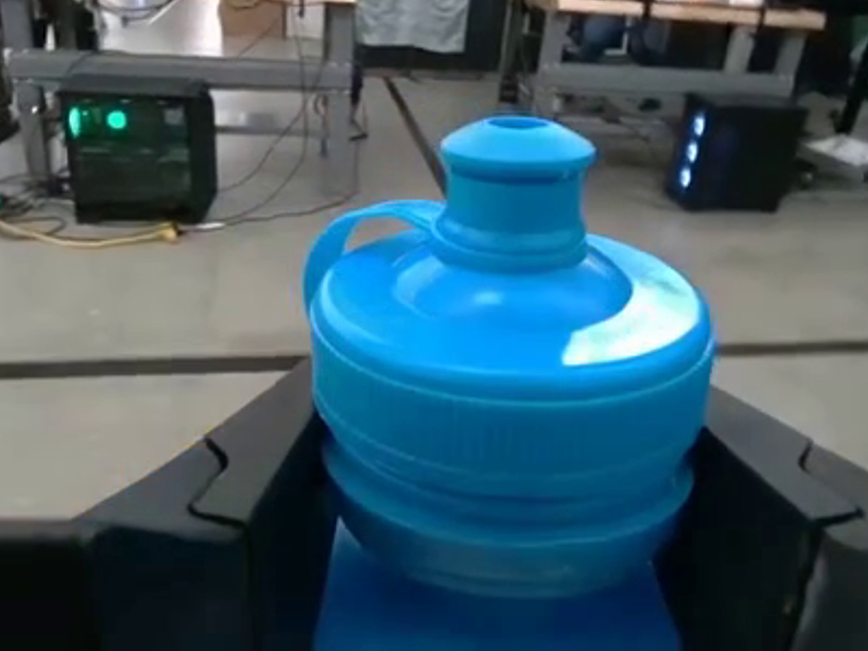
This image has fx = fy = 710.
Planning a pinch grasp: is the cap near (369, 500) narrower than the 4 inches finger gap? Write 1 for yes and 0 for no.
1
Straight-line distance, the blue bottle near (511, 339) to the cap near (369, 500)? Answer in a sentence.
The direct distance between the blue bottle near (511, 339) and the cap near (369, 500) works out to 0.9 inches.
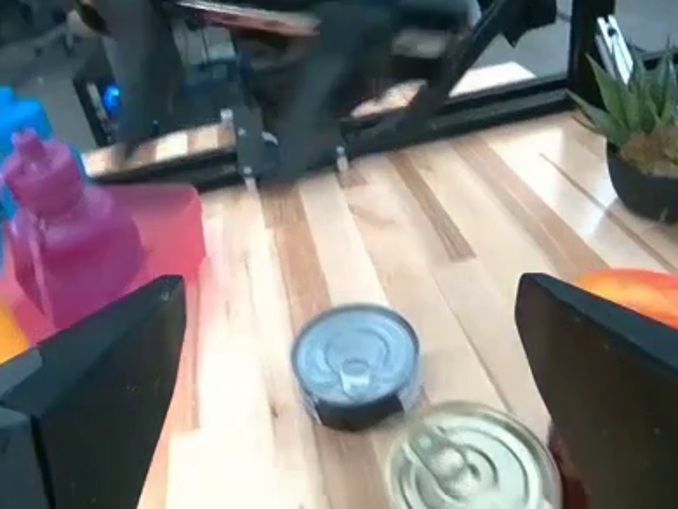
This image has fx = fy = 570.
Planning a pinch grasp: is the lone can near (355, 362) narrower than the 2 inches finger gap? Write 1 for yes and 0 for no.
0
